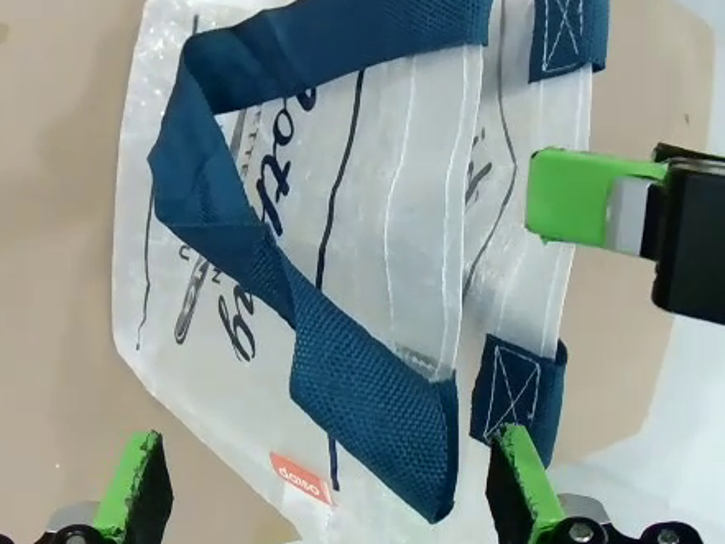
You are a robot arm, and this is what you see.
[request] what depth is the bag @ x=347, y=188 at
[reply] 6.9 in.
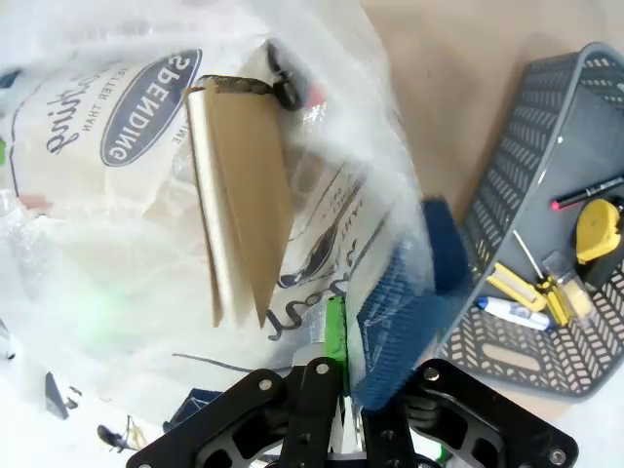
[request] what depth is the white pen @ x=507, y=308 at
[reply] 14.8 in.
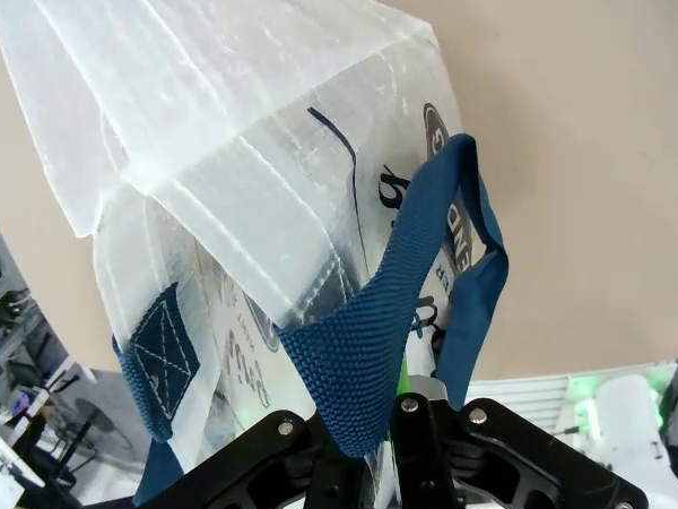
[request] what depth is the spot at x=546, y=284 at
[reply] 14.9 in.
